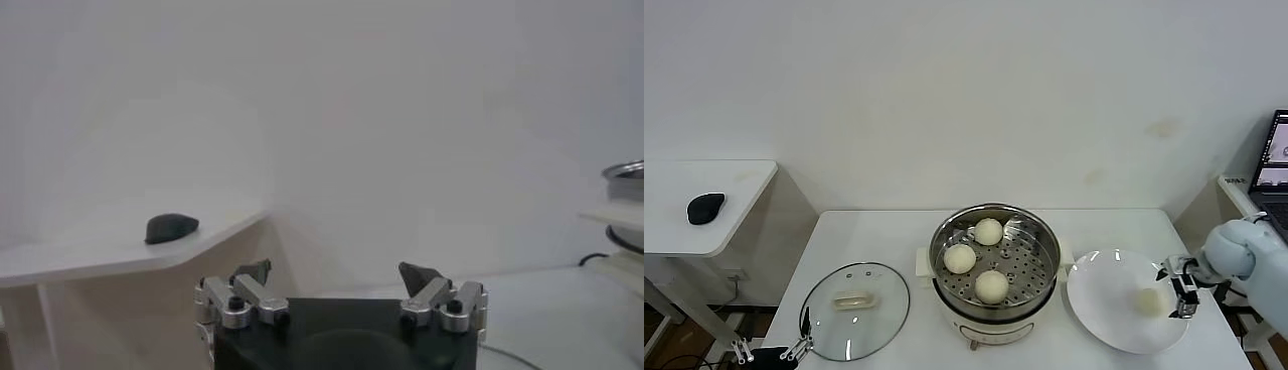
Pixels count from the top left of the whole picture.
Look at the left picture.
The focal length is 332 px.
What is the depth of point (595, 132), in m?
0.621
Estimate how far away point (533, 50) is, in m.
0.617
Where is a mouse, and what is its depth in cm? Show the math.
Position in the image: (170, 227)
Opposite edges: (147, 231), (198, 222)
Apparent size = sqrt((198 - 147)**2 + (231 - 222)**2) = 52 px
Actual size ~ 8.2 cm
Depth = focal length * actual size / apparent size = 332 * 8.2 / 52 = 52.4 cm
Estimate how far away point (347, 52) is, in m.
0.661
